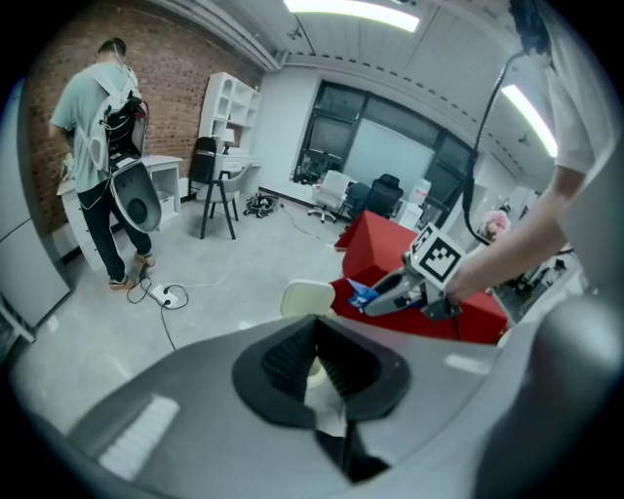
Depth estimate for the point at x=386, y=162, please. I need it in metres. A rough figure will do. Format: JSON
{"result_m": 2.58}
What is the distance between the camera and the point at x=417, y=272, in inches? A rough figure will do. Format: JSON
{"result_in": 9}
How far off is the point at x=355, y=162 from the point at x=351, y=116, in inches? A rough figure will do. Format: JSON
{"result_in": 37}
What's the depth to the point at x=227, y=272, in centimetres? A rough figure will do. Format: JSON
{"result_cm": 111}
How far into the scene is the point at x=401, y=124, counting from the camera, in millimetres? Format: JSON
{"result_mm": 2177}
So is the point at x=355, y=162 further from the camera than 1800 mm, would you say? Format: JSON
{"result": true}
